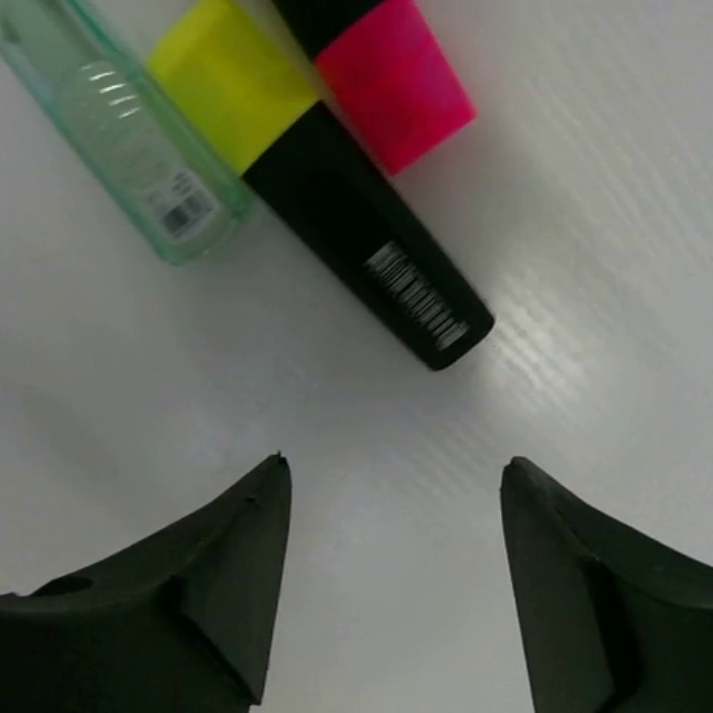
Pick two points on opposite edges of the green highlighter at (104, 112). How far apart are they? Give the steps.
Real size ≈ 2.5 cm
Edges: (68, 142), (150, 77)
Apparent size = √((150 − 68)² + (142 − 77)²) = 105 px
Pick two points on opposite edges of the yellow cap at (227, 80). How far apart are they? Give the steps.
Real size ≈ 2.7 cm
Edges: (187, 117), (271, 40)
Apparent size = √((271 − 187)² + (117 − 40)²) = 114 px
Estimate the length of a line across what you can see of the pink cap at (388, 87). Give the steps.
Real size ≈ 2.6 cm
Edges: (347, 114), (443, 53)
Apparent size = √((443 − 347)² + (114 − 53)²) = 114 px
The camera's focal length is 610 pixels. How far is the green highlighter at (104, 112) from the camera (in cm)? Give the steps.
Distance = focal length × real size ÷ apparent size = 610 × 2.5 ÷ 105 = 14.5 cm
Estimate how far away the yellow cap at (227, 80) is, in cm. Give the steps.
Distance = focal length × real size ÷ apparent size = 610 × 2.7 ÷ 114 = 14.4 cm
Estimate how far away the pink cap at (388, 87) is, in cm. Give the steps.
Distance = focal length × real size ÷ apparent size = 610 × 2.6 ÷ 114 = 13.9 cm
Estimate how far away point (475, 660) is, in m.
0.222
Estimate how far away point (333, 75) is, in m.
0.142
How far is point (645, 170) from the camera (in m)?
0.164
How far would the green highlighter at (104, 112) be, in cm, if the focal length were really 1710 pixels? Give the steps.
Distance = focal length × real size ÷ apparent size = 1710 × 2.5 ÷ 105 = 40.7 cm
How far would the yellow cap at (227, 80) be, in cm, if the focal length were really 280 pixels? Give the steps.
Distance = focal length × real size ÷ apparent size = 280 × 2.7 ÷ 114 = 6.6 cm
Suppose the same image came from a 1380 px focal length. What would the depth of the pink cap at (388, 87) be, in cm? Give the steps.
Distance = focal length × real size ÷ apparent size = 1380 × 2.6 ÷ 114 = 31.5 cm
